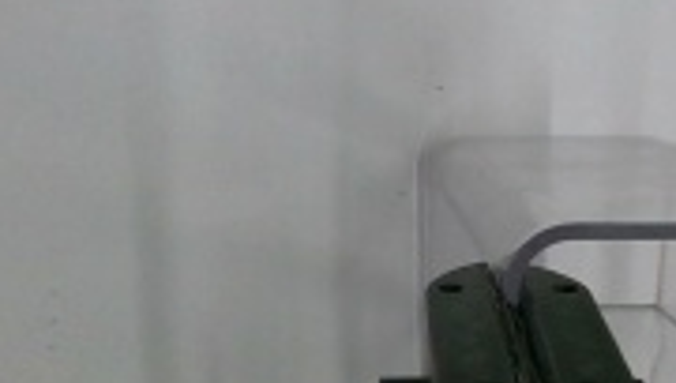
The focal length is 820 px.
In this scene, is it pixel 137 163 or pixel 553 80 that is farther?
pixel 553 80

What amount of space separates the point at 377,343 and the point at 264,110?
0.062m

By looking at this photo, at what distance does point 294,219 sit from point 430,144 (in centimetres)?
4.0

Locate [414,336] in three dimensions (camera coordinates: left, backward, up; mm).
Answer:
(-19, -200, -36)

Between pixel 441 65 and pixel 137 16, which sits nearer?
pixel 137 16

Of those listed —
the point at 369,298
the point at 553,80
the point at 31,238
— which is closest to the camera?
the point at 31,238

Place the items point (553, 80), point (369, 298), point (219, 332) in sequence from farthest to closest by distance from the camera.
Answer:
1. point (553, 80)
2. point (369, 298)
3. point (219, 332)

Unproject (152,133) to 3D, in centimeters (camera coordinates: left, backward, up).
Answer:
(3.4, -15.7, 1.0)

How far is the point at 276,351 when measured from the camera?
17.8 cm

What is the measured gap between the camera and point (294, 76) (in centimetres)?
17.2

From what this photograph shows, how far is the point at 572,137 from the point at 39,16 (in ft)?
0.463

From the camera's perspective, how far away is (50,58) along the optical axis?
14.5 centimetres

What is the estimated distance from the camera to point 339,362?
0.617 ft

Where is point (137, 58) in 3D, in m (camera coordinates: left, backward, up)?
(0.035, -0.154, 0.023)

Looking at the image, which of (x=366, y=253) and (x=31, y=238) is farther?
(x=366, y=253)

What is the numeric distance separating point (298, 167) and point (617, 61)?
0.358ft

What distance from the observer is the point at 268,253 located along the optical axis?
0.174m

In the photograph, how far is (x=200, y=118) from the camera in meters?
0.162

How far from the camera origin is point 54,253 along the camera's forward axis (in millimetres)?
149

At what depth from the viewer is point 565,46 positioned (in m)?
0.218

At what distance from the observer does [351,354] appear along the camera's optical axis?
19.0cm

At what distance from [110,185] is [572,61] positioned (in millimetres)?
129

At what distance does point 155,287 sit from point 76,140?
0.102ft
